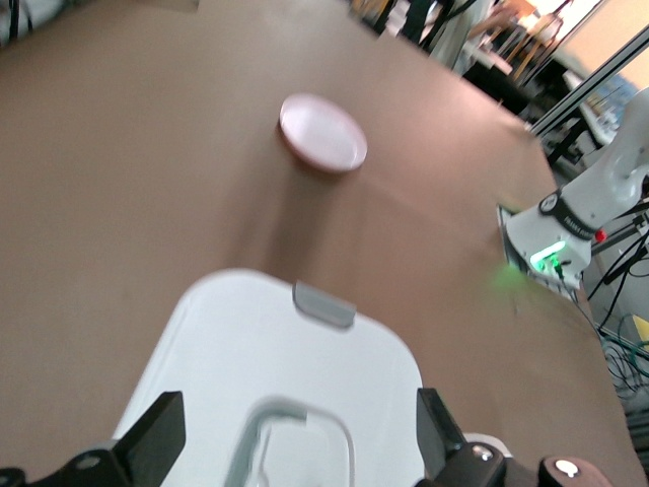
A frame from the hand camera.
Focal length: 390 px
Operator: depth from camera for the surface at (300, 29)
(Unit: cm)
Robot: 103.7
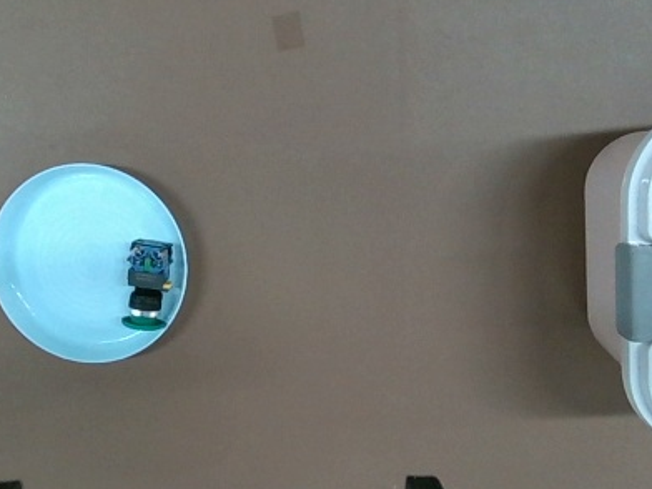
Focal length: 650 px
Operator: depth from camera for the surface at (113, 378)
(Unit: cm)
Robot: 59.9
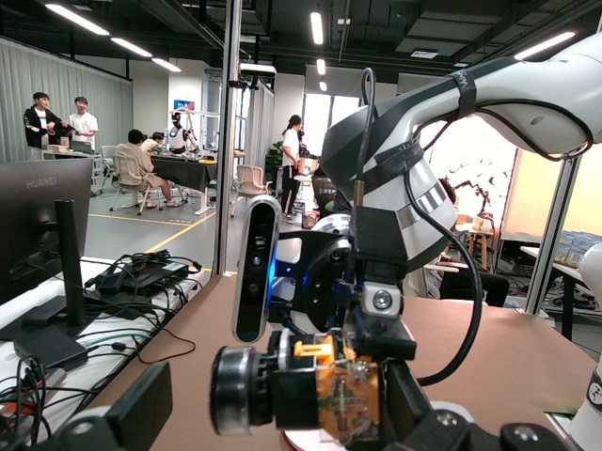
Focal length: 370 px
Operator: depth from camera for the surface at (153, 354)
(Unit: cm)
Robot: 88.6
